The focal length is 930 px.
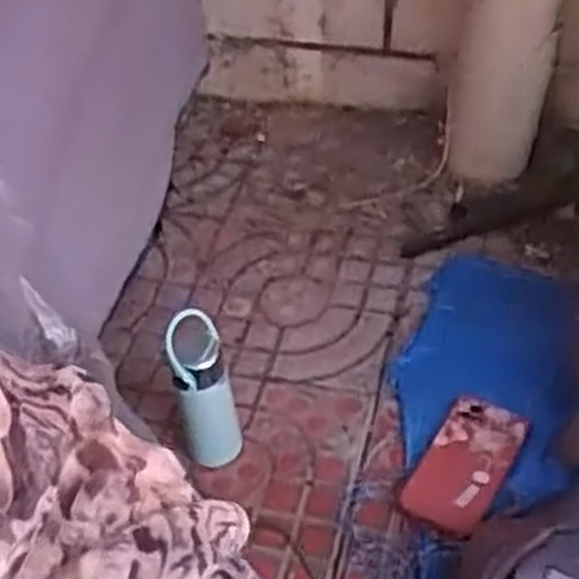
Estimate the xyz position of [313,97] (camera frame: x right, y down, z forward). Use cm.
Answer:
(4.0, -32.7, 157.8)

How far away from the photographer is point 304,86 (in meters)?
1.568

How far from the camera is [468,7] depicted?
1280mm

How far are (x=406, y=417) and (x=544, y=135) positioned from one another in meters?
0.557

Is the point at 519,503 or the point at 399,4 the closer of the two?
the point at 519,503

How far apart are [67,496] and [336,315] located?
0.841 metres

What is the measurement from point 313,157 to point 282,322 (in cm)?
38.6

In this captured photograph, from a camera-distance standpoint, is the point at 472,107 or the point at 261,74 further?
the point at 261,74

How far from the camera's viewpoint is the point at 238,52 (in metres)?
1.568

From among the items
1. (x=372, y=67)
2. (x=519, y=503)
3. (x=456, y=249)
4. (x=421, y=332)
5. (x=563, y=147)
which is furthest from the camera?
(x=372, y=67)

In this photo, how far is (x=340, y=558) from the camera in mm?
874

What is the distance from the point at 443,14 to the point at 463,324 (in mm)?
500

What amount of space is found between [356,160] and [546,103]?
289 mm

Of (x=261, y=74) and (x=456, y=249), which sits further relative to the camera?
(x=261, y=74)

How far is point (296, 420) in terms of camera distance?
3.332 ft

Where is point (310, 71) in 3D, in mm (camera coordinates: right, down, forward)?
(35, -363, 1541)

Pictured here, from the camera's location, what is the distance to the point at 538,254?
1194 mm

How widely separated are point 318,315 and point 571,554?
0.467 m

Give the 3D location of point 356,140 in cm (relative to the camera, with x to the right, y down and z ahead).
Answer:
(10.6, -23.6, 147.4)

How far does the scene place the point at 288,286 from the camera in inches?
47.17

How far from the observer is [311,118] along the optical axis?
1.586 metres

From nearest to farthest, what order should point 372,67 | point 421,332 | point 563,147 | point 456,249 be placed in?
point 421,332, point 456,249, point 563,147, point 372,67

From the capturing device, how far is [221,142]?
148.1 centimetres
